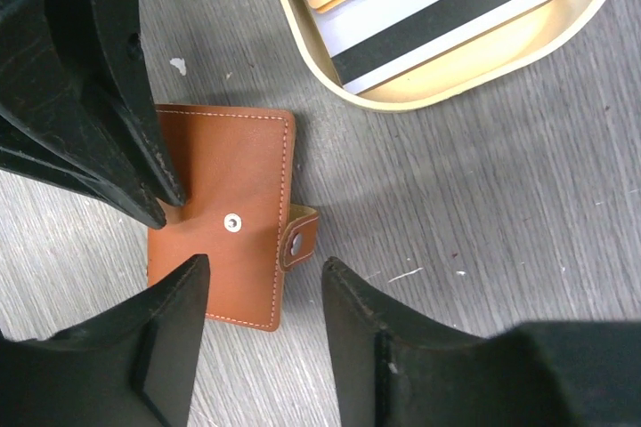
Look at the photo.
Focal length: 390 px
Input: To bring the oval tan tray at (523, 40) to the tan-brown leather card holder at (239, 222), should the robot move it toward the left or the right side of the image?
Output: left
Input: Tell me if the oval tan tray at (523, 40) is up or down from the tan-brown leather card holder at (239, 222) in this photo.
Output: up
